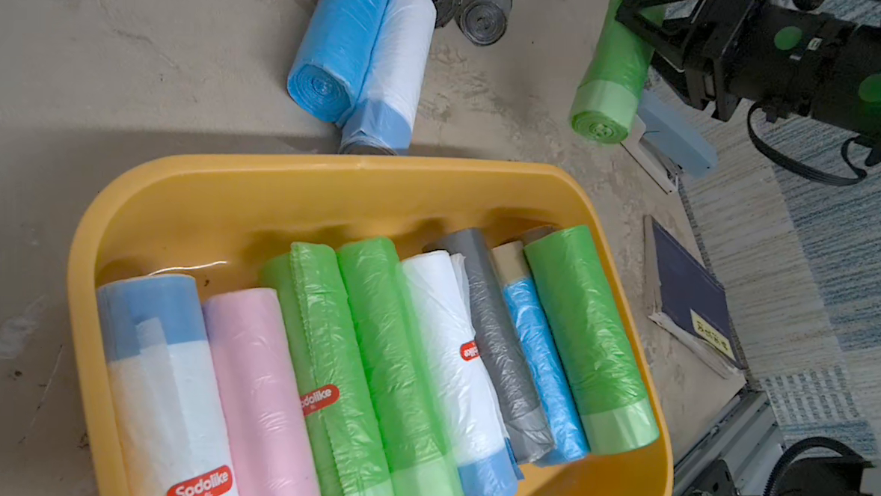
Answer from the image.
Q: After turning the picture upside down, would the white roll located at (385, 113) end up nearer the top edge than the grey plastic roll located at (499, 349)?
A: no
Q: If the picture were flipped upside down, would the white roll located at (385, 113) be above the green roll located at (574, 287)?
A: no
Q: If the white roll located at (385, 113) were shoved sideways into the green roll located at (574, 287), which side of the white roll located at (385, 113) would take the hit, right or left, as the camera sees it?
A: right
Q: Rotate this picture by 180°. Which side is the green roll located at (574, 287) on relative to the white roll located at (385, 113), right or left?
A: left
